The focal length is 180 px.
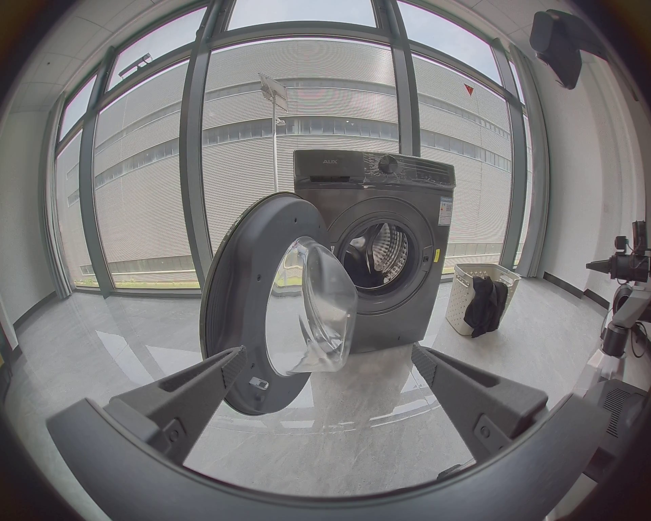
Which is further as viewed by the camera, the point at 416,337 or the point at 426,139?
the point at 426,139

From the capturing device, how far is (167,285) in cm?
123.7

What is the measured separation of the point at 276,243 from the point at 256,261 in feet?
0.163

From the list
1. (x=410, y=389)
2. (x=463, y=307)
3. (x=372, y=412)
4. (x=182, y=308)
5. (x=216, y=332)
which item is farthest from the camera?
(x=182, y=308)

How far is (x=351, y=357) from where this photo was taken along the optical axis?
75.2cm

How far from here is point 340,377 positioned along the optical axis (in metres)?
0.652

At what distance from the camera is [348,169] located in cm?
49.1

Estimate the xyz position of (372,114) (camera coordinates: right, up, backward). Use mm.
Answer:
(322, 992, -963)

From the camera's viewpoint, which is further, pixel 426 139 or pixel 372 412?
pixel 426 139

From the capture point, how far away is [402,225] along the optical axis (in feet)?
1.904

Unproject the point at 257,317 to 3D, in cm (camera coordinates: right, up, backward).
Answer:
(-8.8, -7.5, -21.4)

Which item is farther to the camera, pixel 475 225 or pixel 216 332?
pixel 475 225

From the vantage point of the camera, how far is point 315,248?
1.166ft

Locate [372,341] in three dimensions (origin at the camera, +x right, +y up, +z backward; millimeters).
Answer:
(214, -367, -739)

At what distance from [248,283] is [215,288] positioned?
1.55 inches

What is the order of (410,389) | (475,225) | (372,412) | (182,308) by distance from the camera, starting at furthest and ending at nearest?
(475,225), (182,308), (410,389), (372,412)

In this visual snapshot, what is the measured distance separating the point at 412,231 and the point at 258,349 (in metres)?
0.596

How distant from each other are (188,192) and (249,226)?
109.4 centimetres

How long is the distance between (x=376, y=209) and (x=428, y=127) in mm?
1120

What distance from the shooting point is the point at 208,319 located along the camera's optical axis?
0.540 ft

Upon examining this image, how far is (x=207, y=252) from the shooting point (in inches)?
44.43

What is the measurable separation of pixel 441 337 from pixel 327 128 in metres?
1.438

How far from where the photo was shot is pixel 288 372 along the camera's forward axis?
29.0 cm
